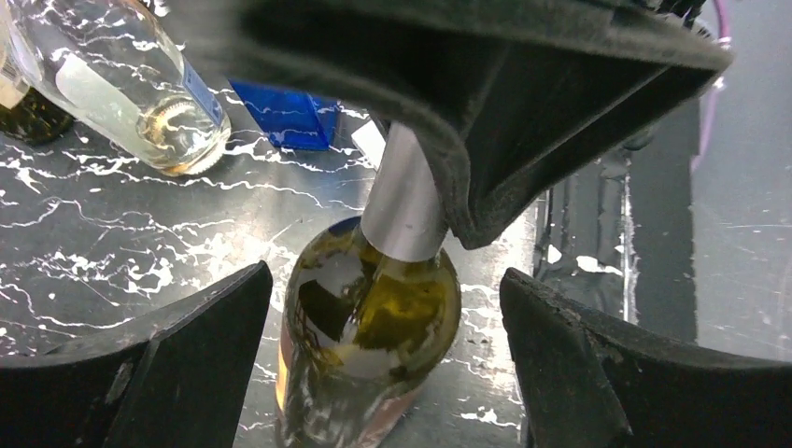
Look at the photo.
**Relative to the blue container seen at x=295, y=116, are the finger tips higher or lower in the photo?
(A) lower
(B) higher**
A

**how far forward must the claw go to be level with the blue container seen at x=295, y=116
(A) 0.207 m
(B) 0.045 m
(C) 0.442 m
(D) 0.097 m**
A

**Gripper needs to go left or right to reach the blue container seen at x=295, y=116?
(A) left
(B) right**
A

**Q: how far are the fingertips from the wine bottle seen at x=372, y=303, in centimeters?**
1.7 cm

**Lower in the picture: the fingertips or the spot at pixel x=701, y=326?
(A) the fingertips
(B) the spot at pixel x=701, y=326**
B

